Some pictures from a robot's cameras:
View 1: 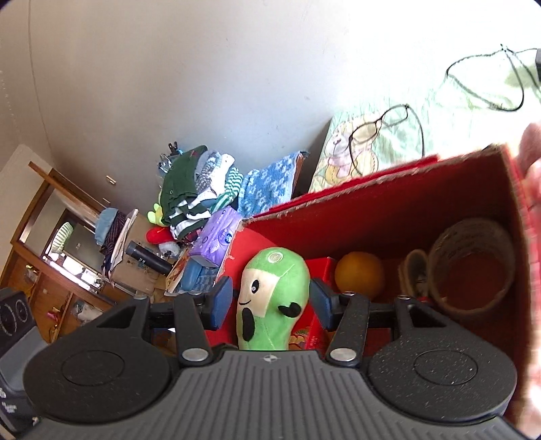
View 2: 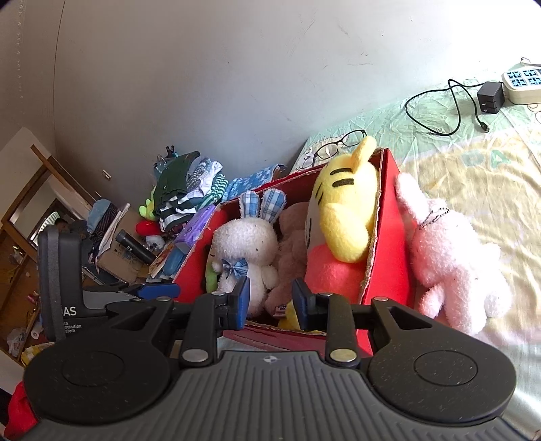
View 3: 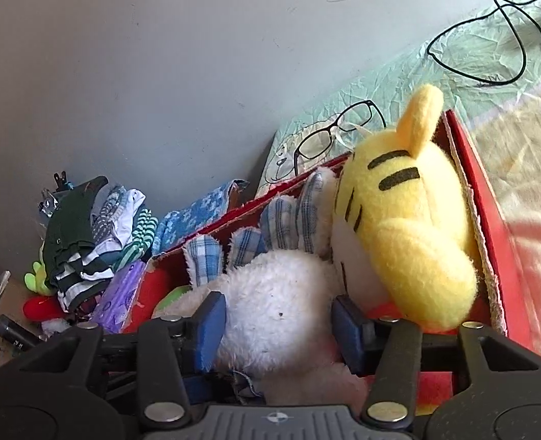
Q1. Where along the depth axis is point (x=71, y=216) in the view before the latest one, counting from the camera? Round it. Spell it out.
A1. Three hundred two centimetres.

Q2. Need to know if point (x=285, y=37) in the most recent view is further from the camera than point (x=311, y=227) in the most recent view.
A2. Yes.

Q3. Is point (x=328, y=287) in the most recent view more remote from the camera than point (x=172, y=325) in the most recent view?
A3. Yes.

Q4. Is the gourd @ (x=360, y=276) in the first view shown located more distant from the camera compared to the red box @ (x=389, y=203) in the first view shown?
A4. Yes.

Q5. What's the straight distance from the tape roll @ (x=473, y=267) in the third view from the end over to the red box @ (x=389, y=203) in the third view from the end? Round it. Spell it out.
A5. Twelve centimetres.

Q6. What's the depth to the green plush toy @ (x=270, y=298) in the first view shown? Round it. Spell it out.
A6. Twenty-three centimetres.

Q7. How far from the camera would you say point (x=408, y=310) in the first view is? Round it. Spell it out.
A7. Seven centimetres.

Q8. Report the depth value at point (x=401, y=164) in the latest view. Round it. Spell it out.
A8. Fourteen centimetres.

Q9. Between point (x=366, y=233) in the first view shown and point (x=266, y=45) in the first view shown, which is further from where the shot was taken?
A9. Point (x=266, y=45) in the first view shown.

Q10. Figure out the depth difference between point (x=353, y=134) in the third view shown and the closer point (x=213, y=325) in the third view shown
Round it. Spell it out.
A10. Thirty-nine centimetres.

